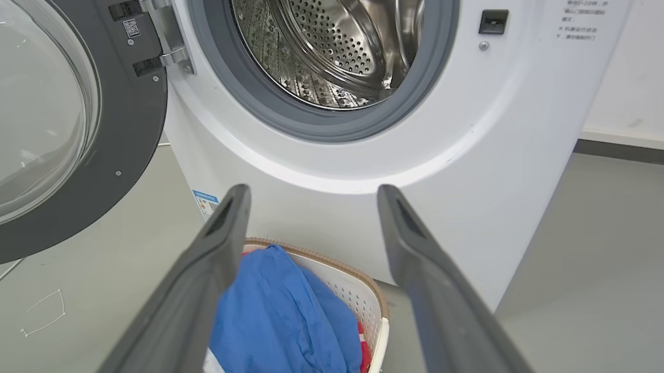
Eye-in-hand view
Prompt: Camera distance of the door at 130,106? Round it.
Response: ~43 centimetres

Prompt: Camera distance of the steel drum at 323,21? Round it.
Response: ~75 centimetres

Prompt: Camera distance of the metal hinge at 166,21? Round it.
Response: ~43 centimetres

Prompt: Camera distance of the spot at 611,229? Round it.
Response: ~73 centimetres

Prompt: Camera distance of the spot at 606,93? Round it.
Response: ~81 centimetres

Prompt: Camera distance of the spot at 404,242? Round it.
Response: ~9 centimetres

